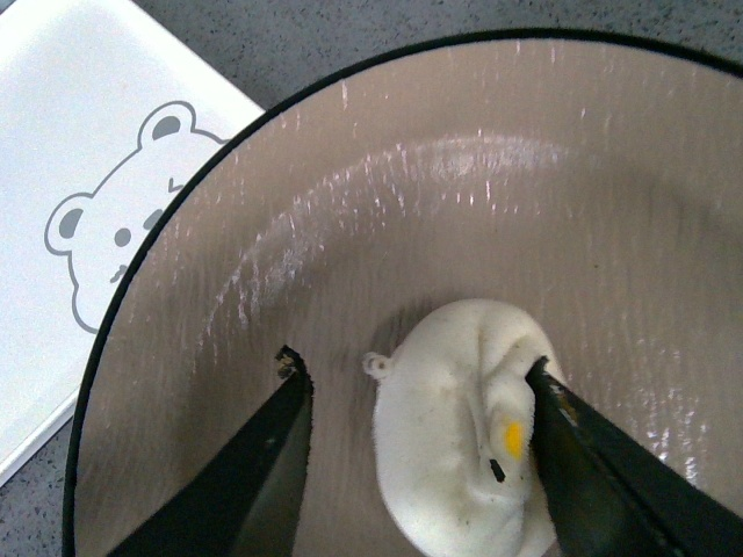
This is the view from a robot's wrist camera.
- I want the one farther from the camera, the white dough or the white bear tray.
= white bear tray
